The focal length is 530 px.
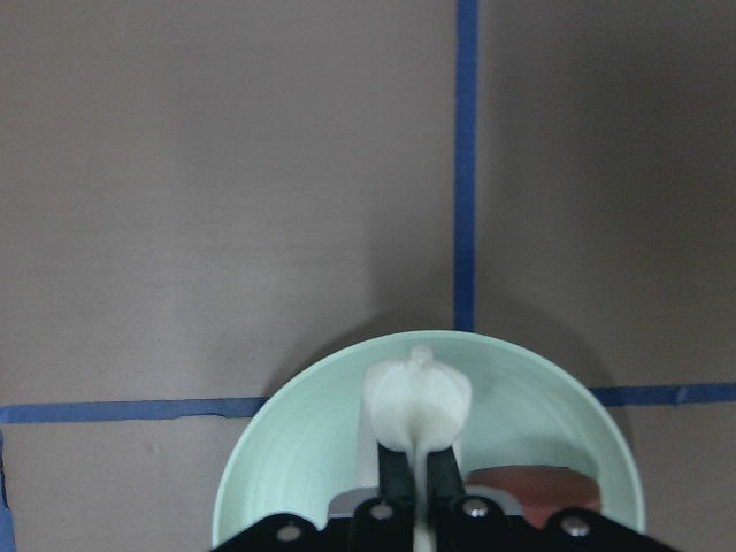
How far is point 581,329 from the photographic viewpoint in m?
0.260

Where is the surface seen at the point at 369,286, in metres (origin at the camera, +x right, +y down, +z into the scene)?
(-0.001, 0.004, 0.258)

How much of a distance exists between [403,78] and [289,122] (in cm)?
5.6

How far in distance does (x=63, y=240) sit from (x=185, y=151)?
74 mm

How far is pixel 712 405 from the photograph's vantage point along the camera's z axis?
0.869ft

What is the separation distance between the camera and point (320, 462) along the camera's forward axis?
26.3 centimetres

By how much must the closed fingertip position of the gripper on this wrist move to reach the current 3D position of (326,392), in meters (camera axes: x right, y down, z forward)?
(-0.034, -0.004, 0.091)

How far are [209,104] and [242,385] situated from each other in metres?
0.136

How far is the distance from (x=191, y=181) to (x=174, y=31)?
2.66 inches

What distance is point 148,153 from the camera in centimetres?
25.0

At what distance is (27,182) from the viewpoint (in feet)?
0.828

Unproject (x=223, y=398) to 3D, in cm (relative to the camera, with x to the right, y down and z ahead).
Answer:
(-7.3, 6.0, 26.5)

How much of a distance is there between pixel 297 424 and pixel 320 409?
13 mm

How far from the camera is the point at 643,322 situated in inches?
10.22

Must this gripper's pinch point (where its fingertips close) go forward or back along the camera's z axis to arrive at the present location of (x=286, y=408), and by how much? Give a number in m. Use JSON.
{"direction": "forward", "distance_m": 0.084}

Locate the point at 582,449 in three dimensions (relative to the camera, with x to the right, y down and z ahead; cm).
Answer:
(10.1, 8.2, 25.5)

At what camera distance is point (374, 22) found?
0.242 m

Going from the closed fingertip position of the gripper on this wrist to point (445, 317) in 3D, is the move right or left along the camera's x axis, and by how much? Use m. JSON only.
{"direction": "right", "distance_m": 0.024}

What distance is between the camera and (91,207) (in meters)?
0.254

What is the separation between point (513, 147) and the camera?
249 mm

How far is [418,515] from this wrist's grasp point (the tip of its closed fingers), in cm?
2.5

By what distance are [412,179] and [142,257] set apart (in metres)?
0.135
